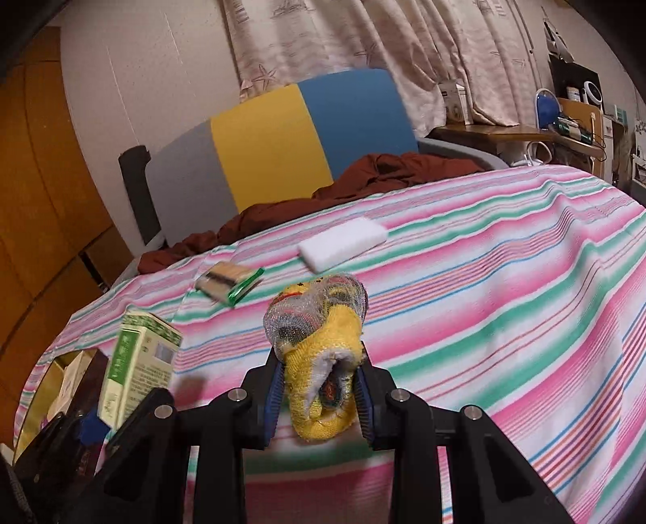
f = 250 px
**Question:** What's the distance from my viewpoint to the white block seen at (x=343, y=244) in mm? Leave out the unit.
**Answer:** 271

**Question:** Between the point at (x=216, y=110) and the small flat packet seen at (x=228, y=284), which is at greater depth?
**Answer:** point at (x=216, y=110)

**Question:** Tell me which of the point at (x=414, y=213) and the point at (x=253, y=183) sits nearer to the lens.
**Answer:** point at (x=414, y=213)

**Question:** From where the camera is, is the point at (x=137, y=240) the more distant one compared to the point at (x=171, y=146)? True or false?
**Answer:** true

